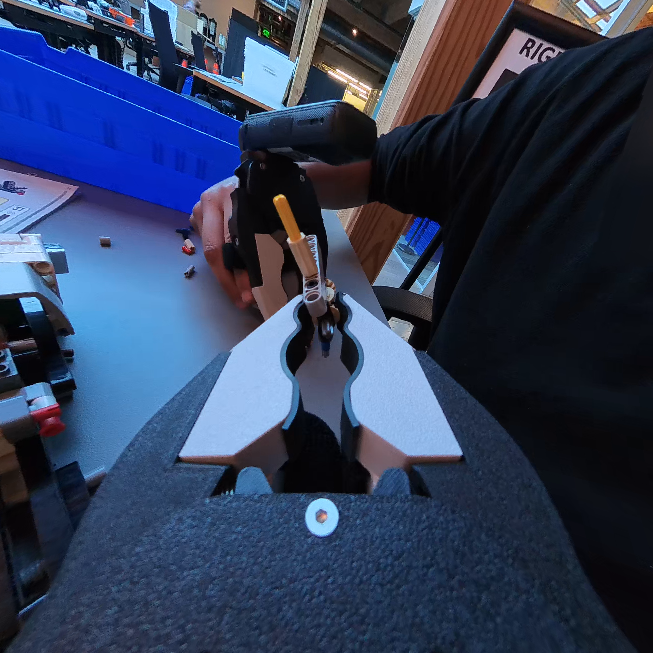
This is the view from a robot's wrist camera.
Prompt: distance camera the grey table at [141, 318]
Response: The depth is 21.5 cm.

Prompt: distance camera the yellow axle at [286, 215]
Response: The depth is 9.8 cm.

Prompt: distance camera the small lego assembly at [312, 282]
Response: The depth is 11.3 cm.

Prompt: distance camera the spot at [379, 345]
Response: The depth is 10.0 cm.

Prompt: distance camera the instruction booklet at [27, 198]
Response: The depth is 26.5 cm.

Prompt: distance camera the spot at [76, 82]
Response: The depth is 26.4 cm.

